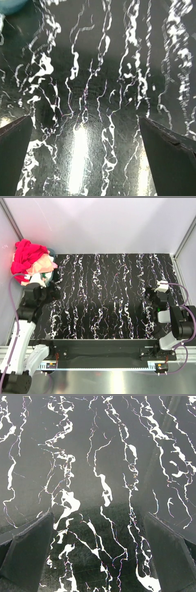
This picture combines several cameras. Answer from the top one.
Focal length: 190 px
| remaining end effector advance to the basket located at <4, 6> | 19 centimetres |
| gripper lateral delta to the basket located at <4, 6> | Left: 12 centimetres |
